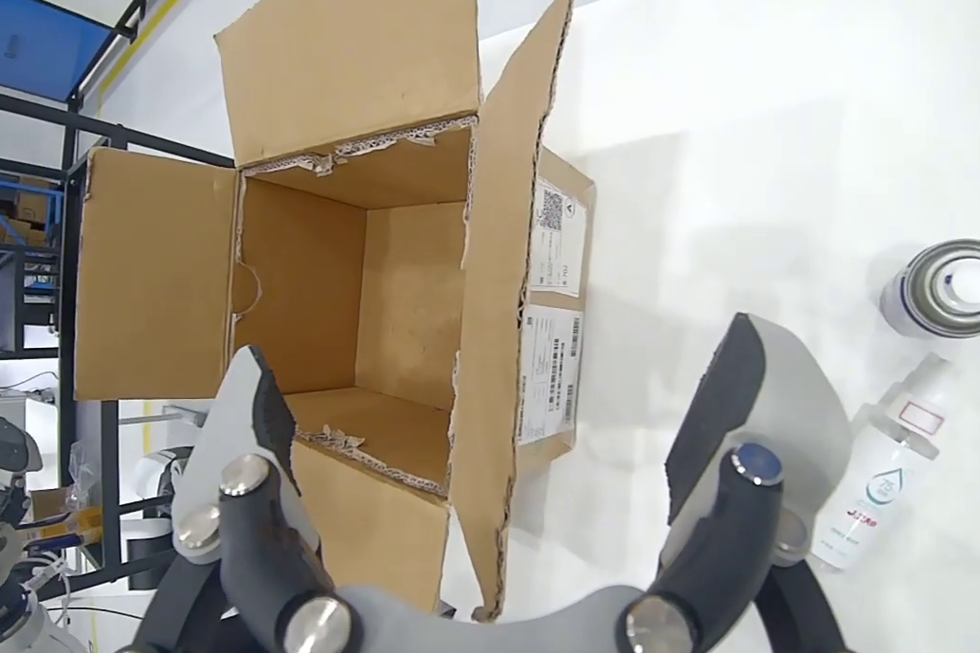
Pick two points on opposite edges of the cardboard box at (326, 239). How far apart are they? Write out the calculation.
True size ≈ 43.1 cm
Opposite edges: (82, 219), (585, 261)
Size in pixels = √((585 - 82)² + (261 - 219)²) = 505 px
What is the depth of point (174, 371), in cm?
41.9
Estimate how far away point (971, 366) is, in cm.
24.8
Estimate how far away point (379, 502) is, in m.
0.297
